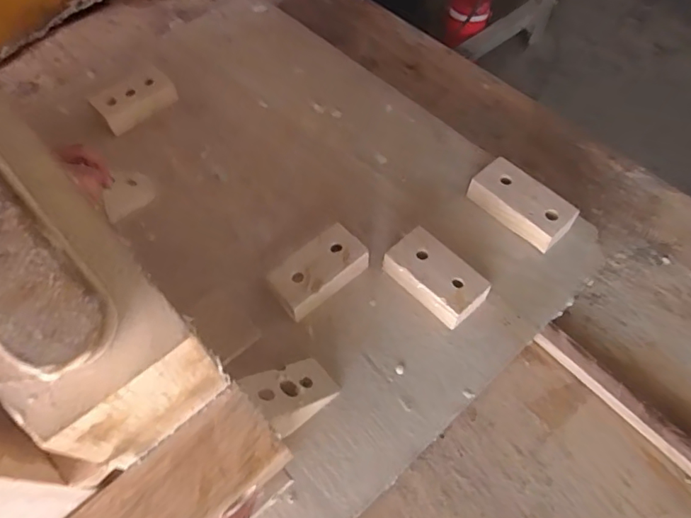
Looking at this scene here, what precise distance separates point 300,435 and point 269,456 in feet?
0.813

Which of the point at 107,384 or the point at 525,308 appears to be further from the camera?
the point at 525,308

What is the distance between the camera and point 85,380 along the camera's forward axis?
0.083 metres

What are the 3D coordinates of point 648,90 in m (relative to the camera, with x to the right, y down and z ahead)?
(1.154, -0.643, 1.972)

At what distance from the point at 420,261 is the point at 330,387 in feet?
0.383

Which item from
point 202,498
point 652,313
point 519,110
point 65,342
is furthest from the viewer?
point 519,110

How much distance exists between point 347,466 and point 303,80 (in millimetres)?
386

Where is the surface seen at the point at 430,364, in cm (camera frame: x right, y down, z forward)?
(6.3, 7.7, 38.0)

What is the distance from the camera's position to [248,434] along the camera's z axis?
119mm

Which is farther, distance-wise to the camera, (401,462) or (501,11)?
(501,11)

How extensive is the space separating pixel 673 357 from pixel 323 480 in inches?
11.76

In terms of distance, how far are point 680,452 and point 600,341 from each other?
0.312 ft

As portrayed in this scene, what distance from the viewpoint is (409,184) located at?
18.52 inches

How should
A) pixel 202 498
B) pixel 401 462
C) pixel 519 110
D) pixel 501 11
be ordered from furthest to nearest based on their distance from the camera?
pixel 501 11, pixel 519 110, pixel 401 462, pixel 202 498

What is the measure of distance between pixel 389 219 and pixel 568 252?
0.153 metres

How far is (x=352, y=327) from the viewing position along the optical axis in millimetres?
396

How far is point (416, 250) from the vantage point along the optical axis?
1.323ft

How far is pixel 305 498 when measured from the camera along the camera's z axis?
1.096ft

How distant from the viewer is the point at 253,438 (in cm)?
11.8

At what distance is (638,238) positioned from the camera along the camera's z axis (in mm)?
482

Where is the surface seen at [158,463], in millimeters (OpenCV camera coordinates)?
(-41, 46, 115)

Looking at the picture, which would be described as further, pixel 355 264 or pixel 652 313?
pixel 652 313

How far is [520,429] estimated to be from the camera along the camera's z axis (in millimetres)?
391
